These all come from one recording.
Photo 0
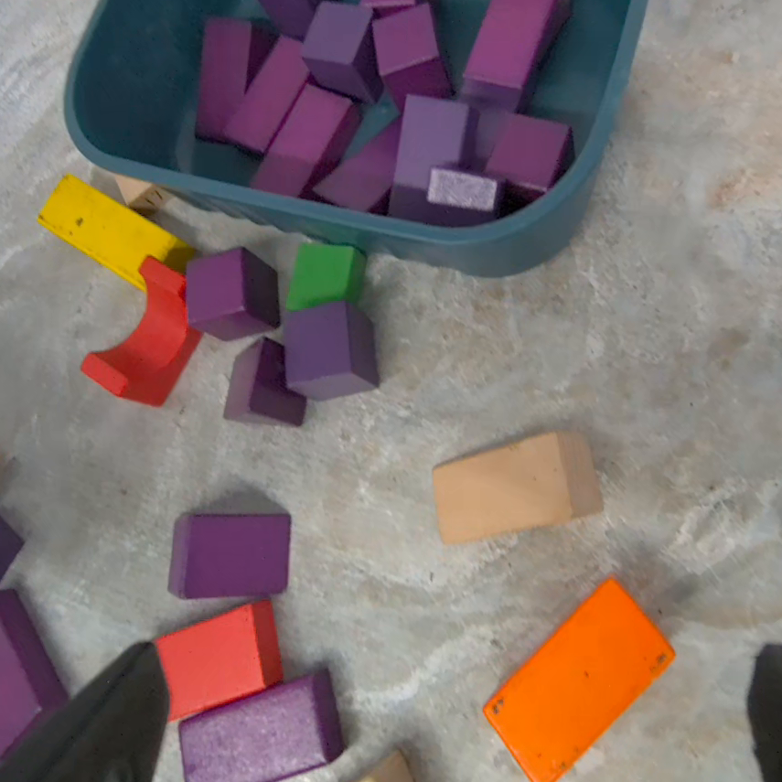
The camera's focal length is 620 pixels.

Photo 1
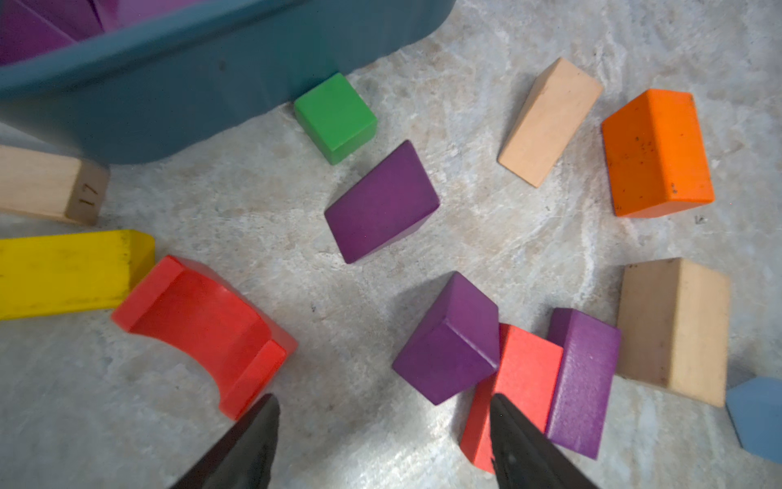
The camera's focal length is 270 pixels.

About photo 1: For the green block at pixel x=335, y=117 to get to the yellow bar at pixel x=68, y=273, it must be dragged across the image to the left.
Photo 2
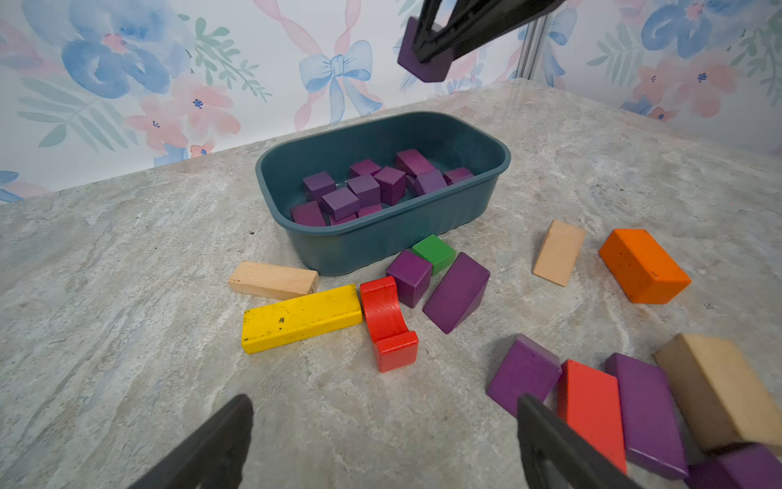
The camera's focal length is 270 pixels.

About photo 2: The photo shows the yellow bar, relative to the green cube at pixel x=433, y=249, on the left.
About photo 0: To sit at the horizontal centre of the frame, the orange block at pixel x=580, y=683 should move left.
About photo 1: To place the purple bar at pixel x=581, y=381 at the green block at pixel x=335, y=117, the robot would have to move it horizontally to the left in the image.
